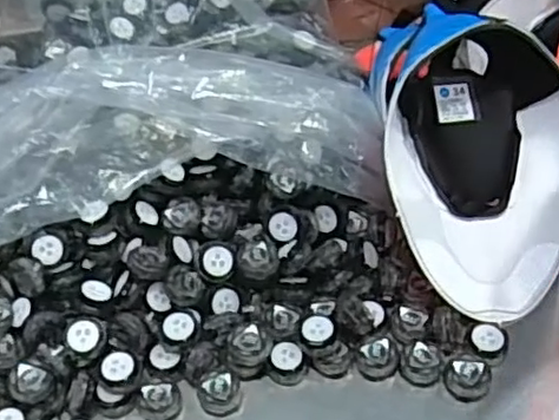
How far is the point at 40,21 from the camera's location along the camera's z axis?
599 millimetres

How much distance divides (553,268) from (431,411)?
0.14m

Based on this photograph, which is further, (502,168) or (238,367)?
(502,168)

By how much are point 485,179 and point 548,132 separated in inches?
2.27

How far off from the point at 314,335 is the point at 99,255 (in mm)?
156

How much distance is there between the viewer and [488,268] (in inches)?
19.45

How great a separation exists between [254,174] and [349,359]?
0.15 m

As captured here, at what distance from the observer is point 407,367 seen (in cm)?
46.2

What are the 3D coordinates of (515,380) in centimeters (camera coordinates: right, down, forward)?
(15.3, 11.0, 47.4)

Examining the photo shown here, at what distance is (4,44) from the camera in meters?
0.59

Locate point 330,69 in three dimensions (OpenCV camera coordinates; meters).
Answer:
(0.041, -0.114, 0.590)

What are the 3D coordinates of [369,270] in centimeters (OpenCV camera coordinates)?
(6.2, 4.2, 50.2)

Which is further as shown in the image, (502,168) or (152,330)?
(502,168)

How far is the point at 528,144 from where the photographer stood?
1.726ft

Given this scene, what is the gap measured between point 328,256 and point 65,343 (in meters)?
0.18

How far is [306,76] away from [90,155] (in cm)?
16.8

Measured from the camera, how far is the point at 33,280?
46.4cm

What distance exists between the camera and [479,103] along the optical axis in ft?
1.74

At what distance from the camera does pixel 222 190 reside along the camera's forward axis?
1.708 feet

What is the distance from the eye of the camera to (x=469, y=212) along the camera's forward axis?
1.664 ft
